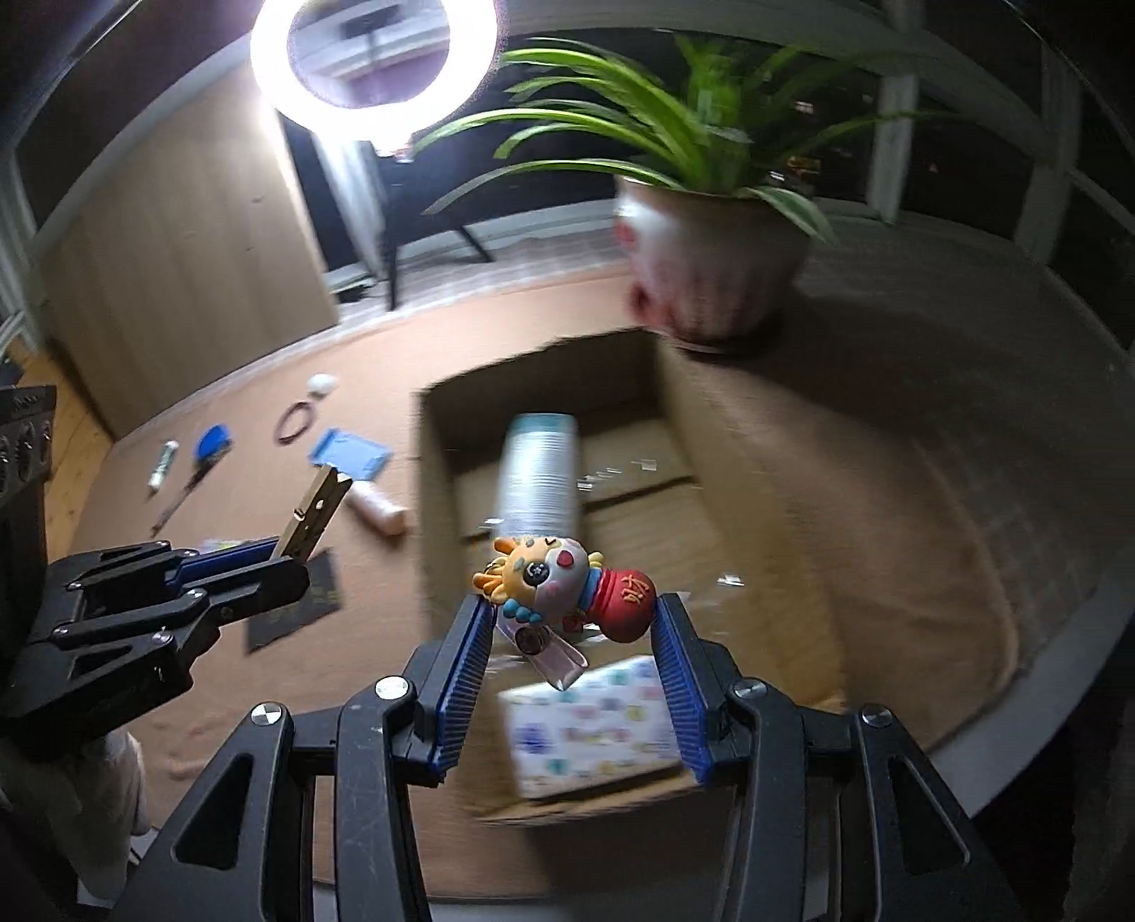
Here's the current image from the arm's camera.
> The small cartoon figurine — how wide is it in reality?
2.4 centimetres.
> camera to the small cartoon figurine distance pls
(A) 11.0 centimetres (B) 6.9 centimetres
A
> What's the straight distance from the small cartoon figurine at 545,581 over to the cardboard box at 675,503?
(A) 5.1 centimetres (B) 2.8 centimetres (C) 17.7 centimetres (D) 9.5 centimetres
C
